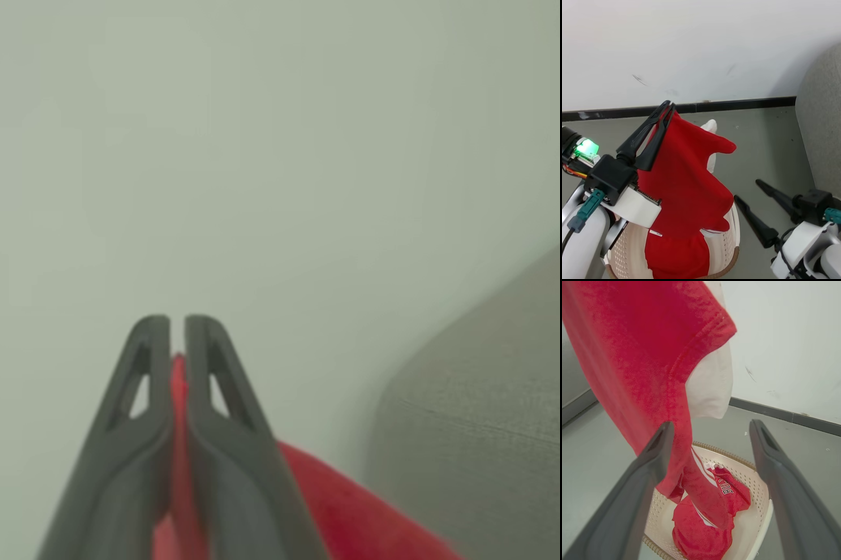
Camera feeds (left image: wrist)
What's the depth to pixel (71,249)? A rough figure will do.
495 mm

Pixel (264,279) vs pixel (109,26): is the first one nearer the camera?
no

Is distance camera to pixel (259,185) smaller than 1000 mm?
yes

